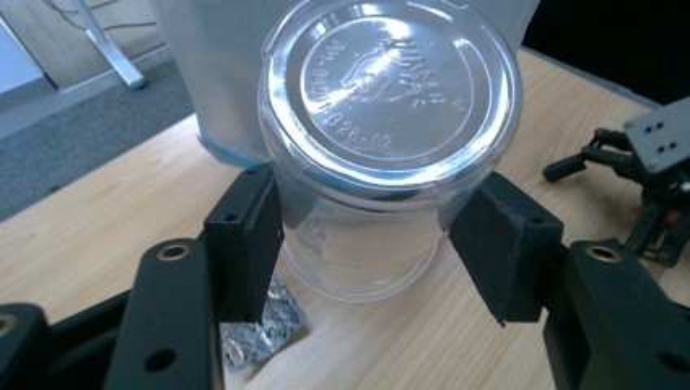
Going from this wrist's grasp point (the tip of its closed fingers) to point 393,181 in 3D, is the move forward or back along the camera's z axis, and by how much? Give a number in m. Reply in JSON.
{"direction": "back", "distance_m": 0.041}

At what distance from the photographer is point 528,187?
0.401 m

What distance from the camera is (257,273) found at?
0.085 m

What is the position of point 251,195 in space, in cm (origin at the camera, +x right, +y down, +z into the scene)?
(-2.3, 0.0, 8.8)

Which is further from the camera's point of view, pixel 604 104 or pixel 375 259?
pixel 604 104

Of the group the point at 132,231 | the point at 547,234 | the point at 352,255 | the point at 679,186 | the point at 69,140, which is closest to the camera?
the point at 547,234

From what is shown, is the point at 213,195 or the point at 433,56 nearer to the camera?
the point at 433,56

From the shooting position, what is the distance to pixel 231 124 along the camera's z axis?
0.238 meters

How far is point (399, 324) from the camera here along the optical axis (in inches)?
12.36

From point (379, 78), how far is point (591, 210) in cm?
40.3

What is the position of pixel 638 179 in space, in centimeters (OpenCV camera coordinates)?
(27.4, -1.4, 32.4)

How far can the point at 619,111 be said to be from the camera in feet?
1.531

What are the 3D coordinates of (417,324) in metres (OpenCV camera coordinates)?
(0.066, 0.116, 0.314)

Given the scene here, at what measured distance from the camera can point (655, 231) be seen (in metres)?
0.302

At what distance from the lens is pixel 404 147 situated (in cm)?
7.4

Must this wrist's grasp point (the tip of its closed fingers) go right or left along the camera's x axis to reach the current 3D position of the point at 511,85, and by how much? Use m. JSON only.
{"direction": "right", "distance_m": 0.027}

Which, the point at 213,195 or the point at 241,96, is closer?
the point at 241,96

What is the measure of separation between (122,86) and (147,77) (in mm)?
103

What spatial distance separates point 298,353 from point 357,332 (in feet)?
0.175

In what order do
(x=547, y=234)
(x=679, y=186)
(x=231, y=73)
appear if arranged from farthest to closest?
(x=679, y=186) → (x=231, y=73) → (x=547, y=234)

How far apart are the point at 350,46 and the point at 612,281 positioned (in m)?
0.072

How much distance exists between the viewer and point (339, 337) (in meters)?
0.307

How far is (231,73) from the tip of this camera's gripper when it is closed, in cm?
12.9

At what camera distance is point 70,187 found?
1.303 ft

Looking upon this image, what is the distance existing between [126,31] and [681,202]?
6.737 feet

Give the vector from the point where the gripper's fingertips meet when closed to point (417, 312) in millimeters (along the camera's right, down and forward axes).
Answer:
(57, 101, 207)

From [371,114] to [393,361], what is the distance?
274mm
